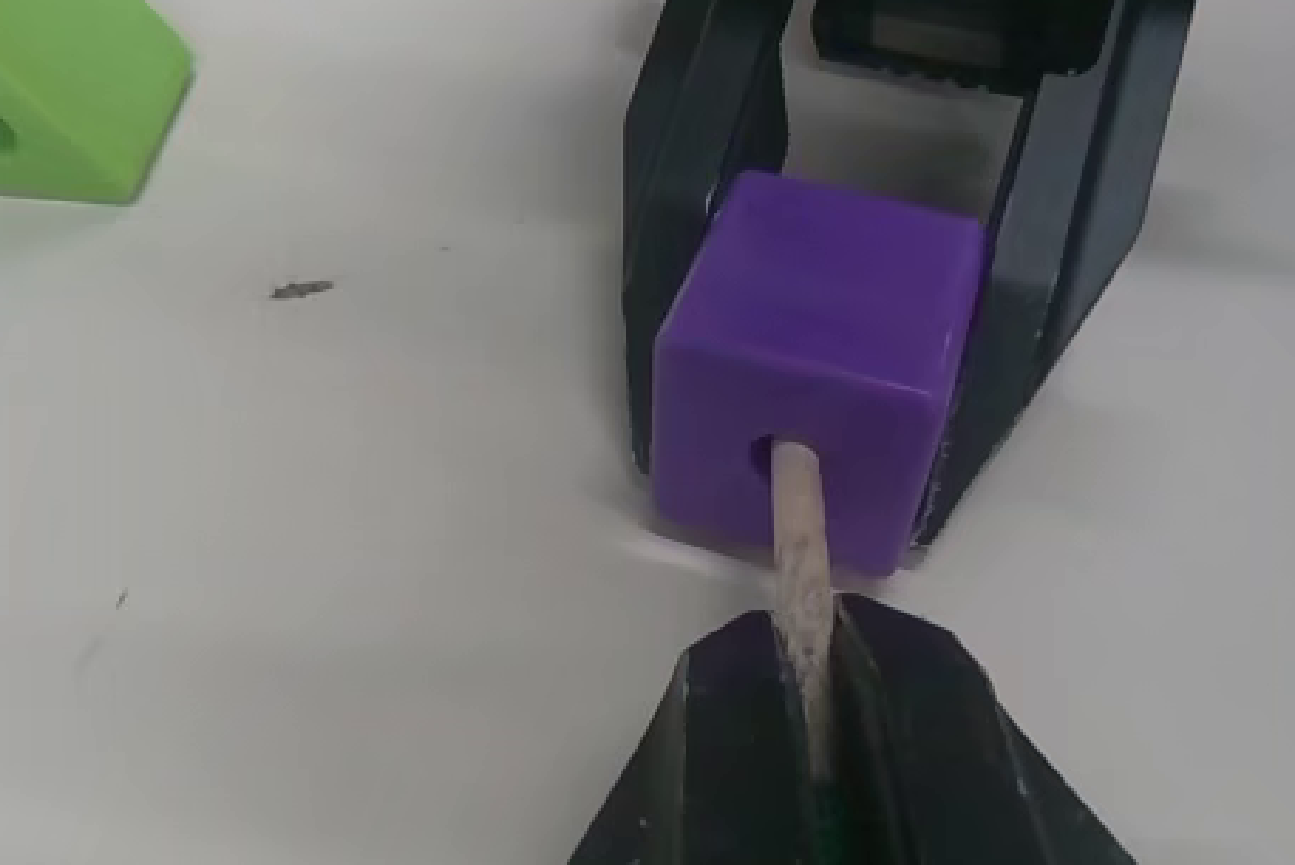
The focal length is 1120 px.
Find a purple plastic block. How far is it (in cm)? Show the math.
Position in the image: (814, 327)
Endpoints: (661, 332), (947, 404)
Size in pixels = √((947 - 661)² + (404 - 332)²) = 295 px
Real size ≈ 2.7 cm
Distance from the camera = focal length × real size / size in pixels = 1120 × 2.7 / 295 = 10.3 cm
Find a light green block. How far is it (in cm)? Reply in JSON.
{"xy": [41, 80], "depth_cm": 13.1}
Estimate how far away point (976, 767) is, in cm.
6.9
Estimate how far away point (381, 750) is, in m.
0.107
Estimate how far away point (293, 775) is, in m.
0.105
